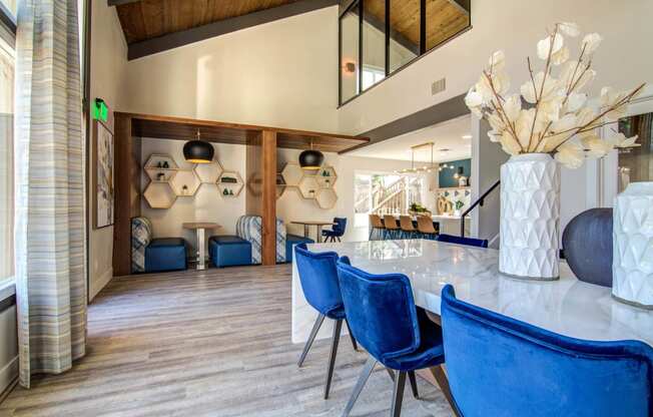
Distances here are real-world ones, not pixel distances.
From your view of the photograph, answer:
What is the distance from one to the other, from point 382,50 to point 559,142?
22.0 feet

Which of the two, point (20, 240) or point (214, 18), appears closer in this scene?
point (20, 240)

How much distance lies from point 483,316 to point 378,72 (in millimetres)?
7409

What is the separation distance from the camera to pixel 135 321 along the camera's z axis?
3.08 m

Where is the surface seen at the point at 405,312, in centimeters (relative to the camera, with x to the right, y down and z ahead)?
(29, 38, 117)

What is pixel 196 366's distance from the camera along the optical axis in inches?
89.0

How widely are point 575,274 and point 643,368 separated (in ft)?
2.93

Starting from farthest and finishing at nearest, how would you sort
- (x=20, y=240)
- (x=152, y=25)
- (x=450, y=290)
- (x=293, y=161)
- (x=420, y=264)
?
(x=293, y=161)
(x=152, y=25)
(x=20, y=240)
(x=420, y=264)
(x=450, y=290)

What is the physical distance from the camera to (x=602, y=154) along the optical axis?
3.82 ft

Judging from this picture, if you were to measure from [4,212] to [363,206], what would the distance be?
25.6ft

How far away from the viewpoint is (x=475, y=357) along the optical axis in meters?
0.72

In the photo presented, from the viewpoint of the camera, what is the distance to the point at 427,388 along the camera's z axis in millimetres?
2027

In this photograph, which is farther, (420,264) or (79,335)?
(79,335)

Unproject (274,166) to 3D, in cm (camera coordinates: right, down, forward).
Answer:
(-95, -76, 592)

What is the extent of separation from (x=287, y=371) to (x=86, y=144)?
3194 mm

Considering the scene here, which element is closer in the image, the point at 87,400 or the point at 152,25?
the point at 87,400

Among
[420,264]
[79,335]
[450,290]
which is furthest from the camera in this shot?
[79,335]

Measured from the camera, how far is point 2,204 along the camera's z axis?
2.09 m

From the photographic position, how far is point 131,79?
6004mm

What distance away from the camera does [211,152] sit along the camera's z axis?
5320 millimetres

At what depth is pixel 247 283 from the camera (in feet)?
15.0

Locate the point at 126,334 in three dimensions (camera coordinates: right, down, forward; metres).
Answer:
(-1.72, 1.08, 2.78)

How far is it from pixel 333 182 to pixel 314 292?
6381 mm
